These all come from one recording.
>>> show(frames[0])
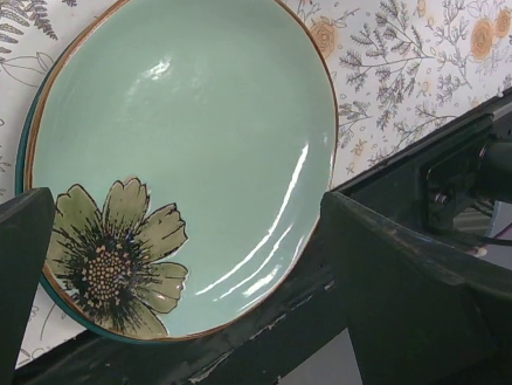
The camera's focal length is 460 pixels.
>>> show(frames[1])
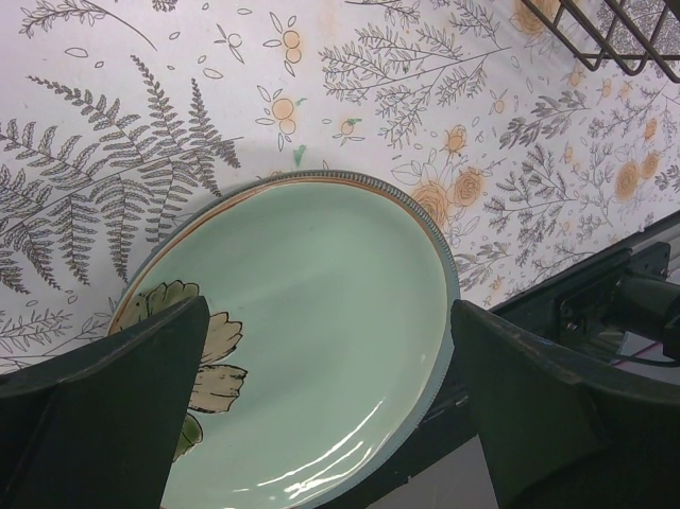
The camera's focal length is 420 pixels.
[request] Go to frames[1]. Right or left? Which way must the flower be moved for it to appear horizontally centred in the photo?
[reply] left
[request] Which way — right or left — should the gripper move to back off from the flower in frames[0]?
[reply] right
